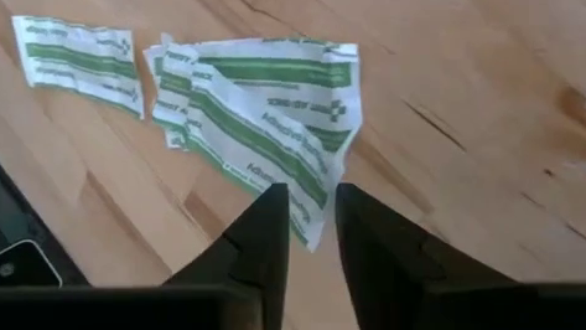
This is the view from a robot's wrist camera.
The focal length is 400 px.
Operator question: how far should I jog the arm left/right and up/down to center on the crumpled green-and-white strip packet located at (262, 109) (centimetres)?

1.6 cm to the left, 1.5 cm up.

how far is the crumpled green-and-white strip packet located at (262, 109) in front of gripper along the direction its pointing
I need it in centimetres.

Approximately 3.1 cm.

